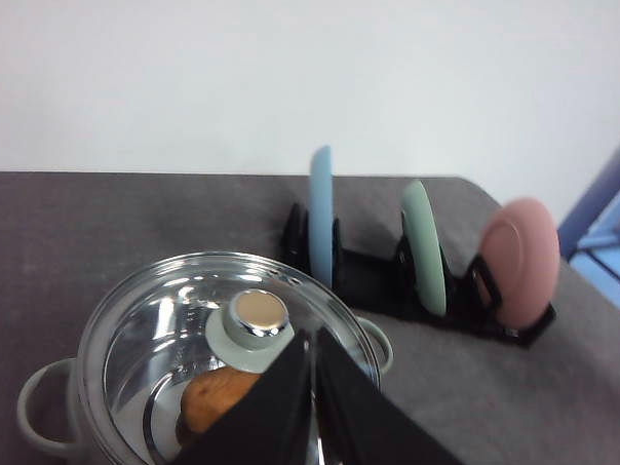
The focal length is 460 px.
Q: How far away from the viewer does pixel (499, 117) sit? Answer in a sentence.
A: It's roughly 1.135 m from the lens.
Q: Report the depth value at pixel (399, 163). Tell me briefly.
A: Depth: 1.083 m.
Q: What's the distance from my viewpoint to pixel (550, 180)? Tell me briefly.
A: Around 1.468 m.
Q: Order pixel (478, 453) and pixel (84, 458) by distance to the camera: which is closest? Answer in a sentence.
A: Pixel (84, 458) is closest.
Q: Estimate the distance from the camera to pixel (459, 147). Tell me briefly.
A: About 1.142 m from the camera.
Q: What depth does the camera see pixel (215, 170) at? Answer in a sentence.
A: I'd estimate 0.860 m.
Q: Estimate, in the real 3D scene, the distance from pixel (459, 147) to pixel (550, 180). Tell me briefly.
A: approx 0.514 m
